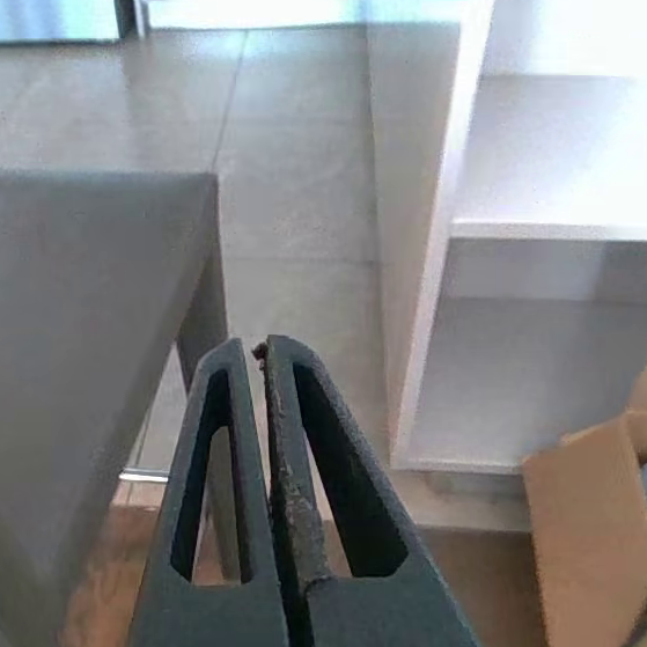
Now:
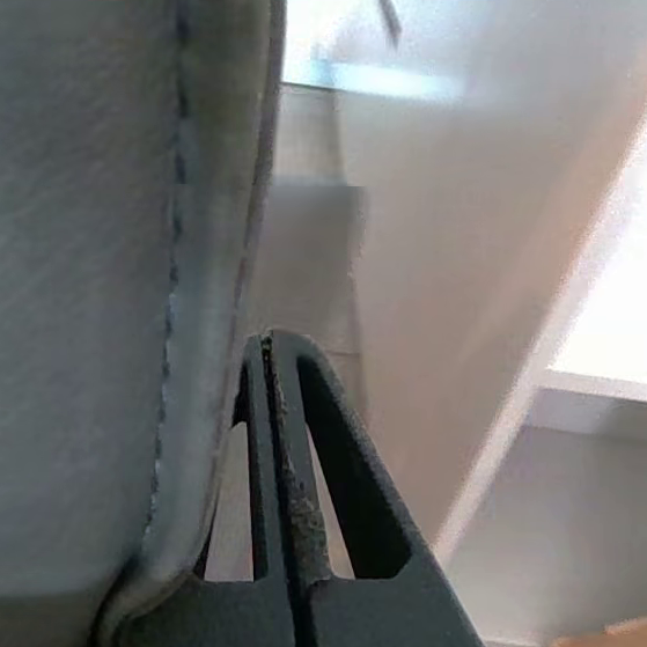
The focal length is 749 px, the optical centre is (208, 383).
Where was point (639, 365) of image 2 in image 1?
[523, 217]
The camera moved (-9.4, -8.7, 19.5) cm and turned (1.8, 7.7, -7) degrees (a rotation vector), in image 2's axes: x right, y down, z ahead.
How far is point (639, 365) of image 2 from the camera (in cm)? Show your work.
Same point in image 1: (523, 217)
Lens distortion: small
With the camera's turn undone = (523, 217) rotated by (-1.8, -7.7, 7) degrees = (424, 280)
Parallax in x = 424 - 639 = -215 px
Pixels from centre = 424 - 208 = 216 px
Depth = (focal length * move right - pixels from centre * move ahead) / parallax = (749 * (-9.4) - 216 * 19.5) / (-215) = (-7040.6 - 4212) / (-215) = -11252.6 / (-215) = 52.3 cm
